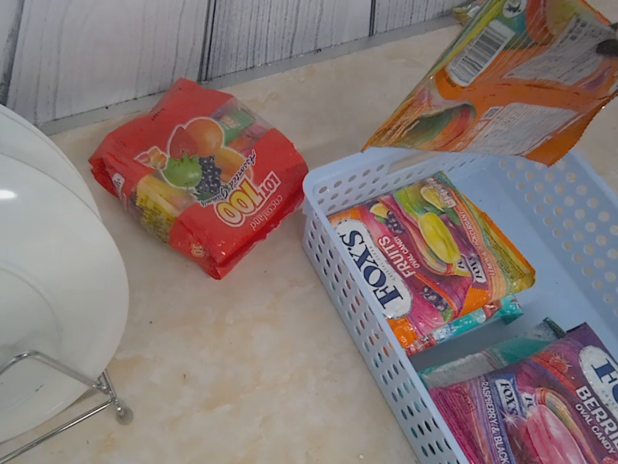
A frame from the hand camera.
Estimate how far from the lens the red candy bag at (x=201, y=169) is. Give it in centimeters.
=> around 39.1 cm
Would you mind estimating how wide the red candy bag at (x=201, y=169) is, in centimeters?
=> around 15.1 cm
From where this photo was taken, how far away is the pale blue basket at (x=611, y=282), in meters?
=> around 0.402 m
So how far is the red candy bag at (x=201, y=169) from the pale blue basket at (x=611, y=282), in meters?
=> around 0.380 m
